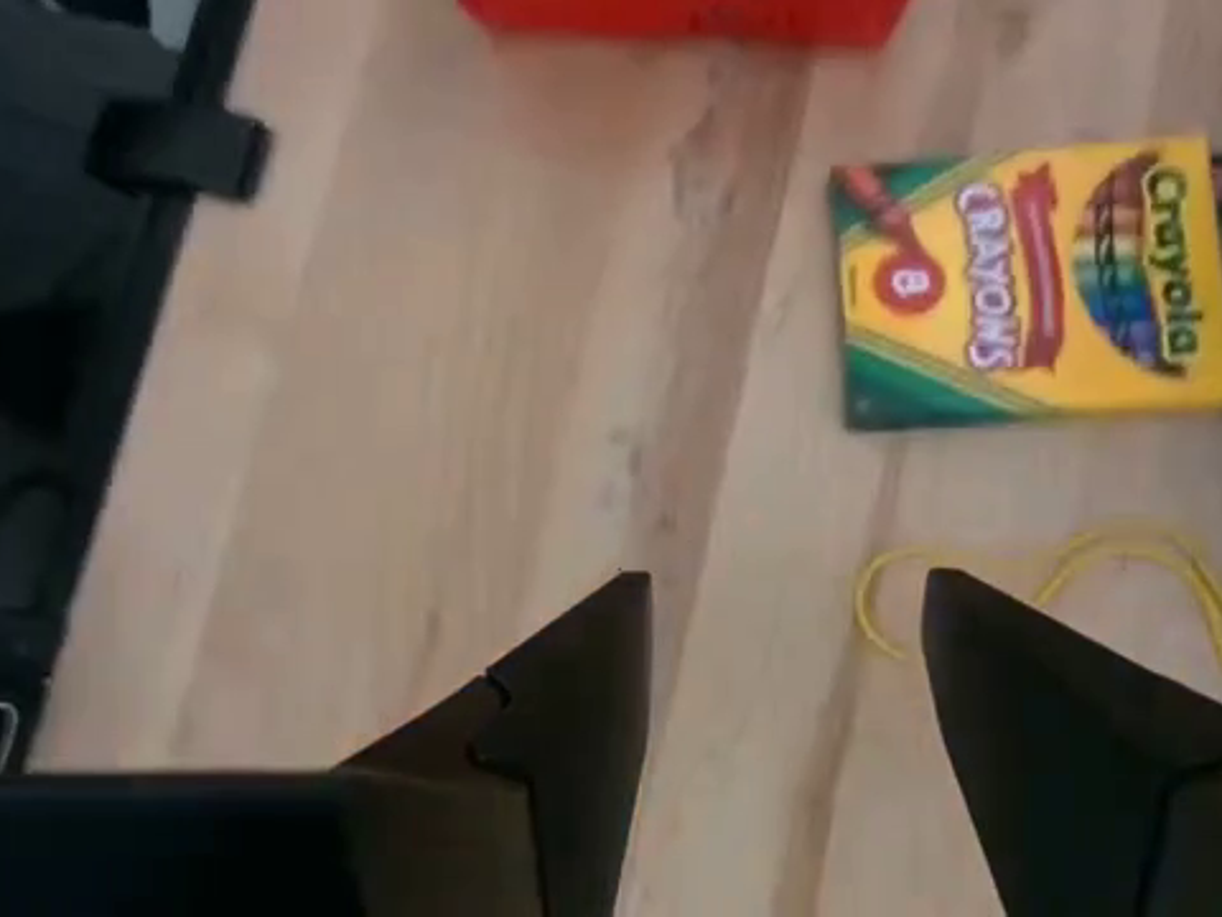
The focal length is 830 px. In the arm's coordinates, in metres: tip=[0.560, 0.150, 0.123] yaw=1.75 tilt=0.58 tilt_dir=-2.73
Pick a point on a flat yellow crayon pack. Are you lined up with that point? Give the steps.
Flat yellow crayon pack: at (1060, 284)
Spot straight below the gripper: (811, 618)
Gap right in the image ≈ 0.065 m
Gap up in the image ≈ 0.084 m
Image right, in the arm's axes = (cos(yaw), sin(yaw)) = (cos(1.75), sin(1.75)) = (-0.178, 0.984)
Image up, in the arm's axes = (-sin(yaw), cos(yaw)) = (-0.984, -0.178)
Move = gap right × image right + gap up × image up = 0.065 × (-0.178, 0.984) + 0.084 × (-0.984, -0.178) = (-0.094, 0.049) m
Target = tip + move = (0.560, 0.150) + (-0.094, 0.049) = (0.466, 0.199) m
Distance to move = √((-0.094)² + 0.049²) = 0.106 m
Lined up (within 0.02 m)? 0.106 ≥ 0.02, so no
